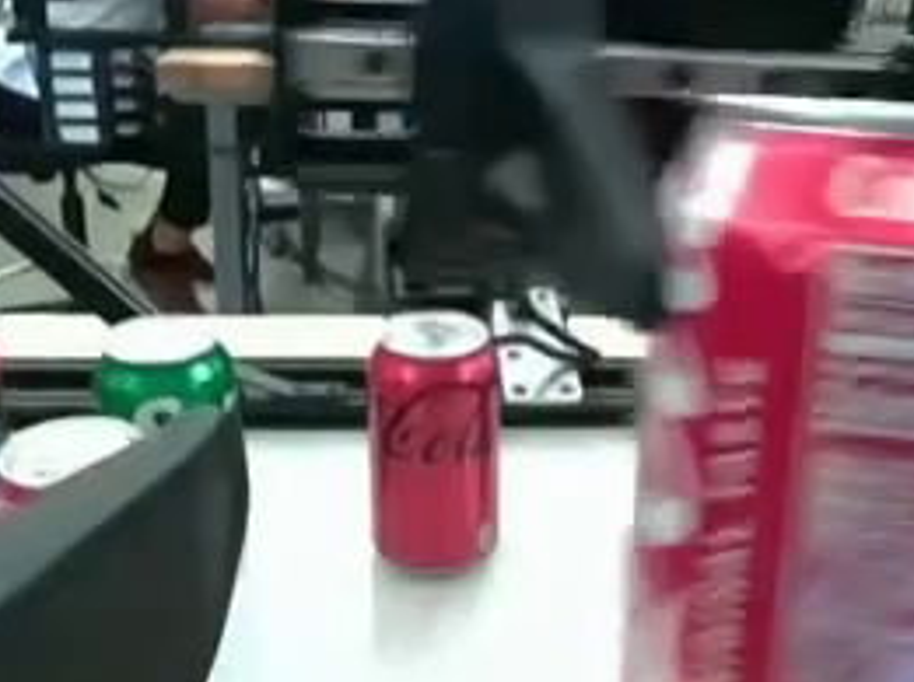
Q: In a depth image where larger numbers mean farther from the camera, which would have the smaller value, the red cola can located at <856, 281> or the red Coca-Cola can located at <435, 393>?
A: The red cola can
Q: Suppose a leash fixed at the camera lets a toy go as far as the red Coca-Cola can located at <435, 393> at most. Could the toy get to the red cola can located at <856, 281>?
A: Yes
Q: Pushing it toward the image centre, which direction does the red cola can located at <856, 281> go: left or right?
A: Left
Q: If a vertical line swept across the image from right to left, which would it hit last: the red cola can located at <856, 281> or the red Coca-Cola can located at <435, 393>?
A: The red Coca-Cola can
